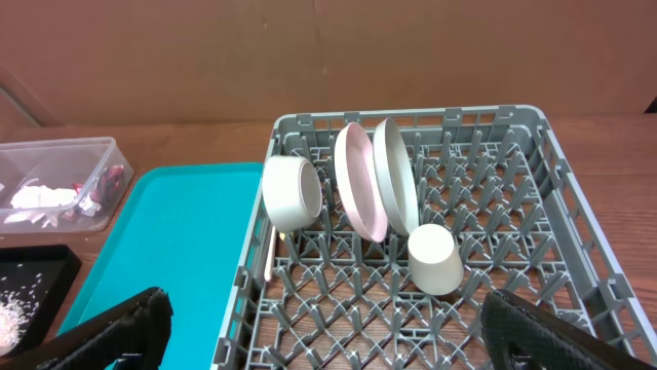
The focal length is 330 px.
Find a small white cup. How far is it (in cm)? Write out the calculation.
Location: (291, 180)
Endpoints: (292, 156), (292, 230)
Span in pixels = 230 - 156 = 74 px
True span ≈ 10.4 cm
Depth = focal length · true span / span in pixels = 330 · 10.4 / 74 = 46.4 cm
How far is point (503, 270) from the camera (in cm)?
50.2
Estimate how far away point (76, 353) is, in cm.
6.1
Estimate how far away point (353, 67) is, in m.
0.687
